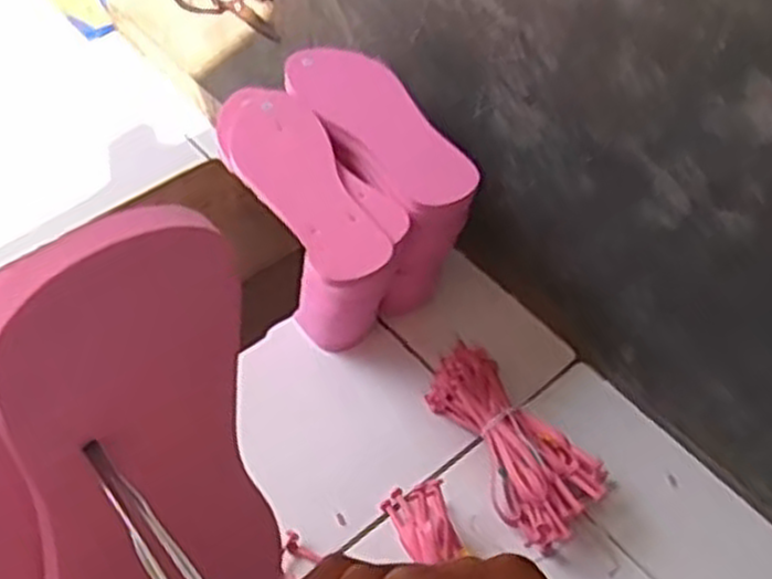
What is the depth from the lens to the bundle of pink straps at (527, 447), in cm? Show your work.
Opposite edges: (434, 369), (583, 513)
Real size across the line of sight ≈ 20.6 cm
Apparent size = √((583 − 434)² + (513 − 369)²) = 207 px
Focal length ≈ 860 px
Distance = focal length × real size ÷ apparent size = 860 × 20.6 ÷ 207 = 85.6 cm
